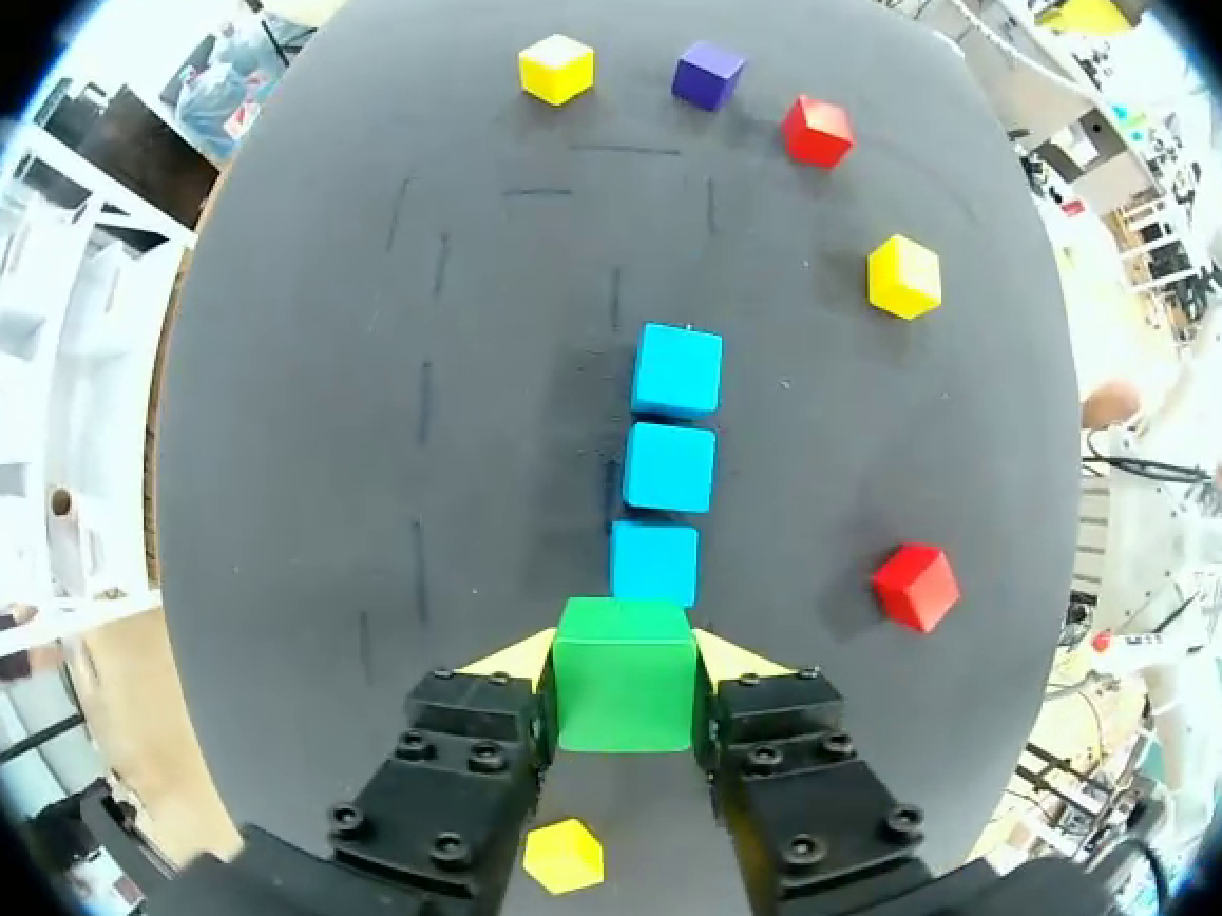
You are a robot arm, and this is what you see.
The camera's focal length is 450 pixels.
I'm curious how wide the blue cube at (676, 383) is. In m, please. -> 0.032 metres
